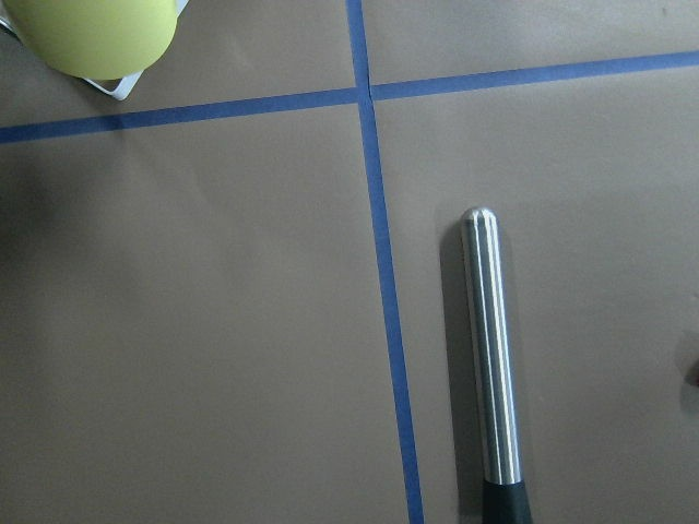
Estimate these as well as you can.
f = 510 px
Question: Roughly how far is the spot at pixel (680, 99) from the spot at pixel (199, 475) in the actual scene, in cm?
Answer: 40.2cm

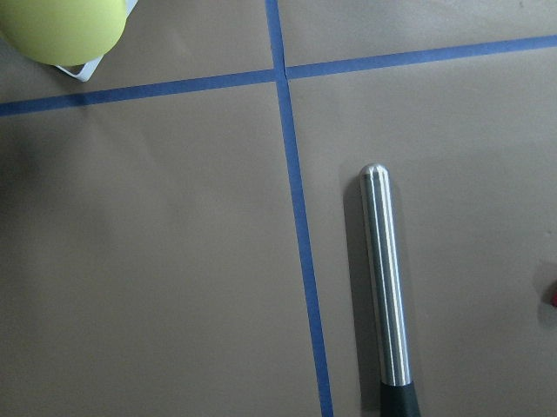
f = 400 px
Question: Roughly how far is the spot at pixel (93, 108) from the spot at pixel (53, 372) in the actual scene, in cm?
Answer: 21.2cm

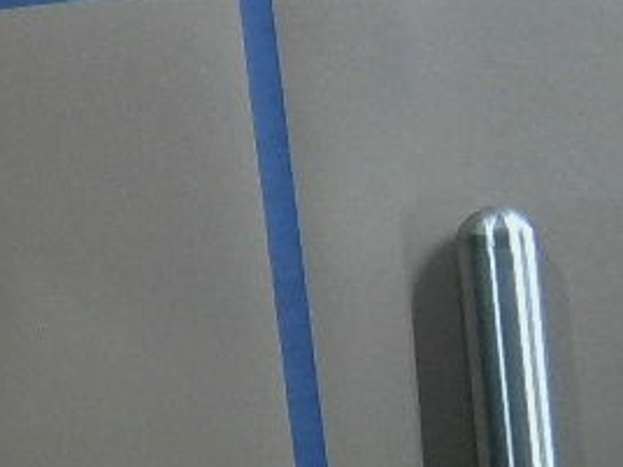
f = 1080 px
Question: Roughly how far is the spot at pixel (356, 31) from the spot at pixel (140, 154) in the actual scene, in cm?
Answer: 7.5cm

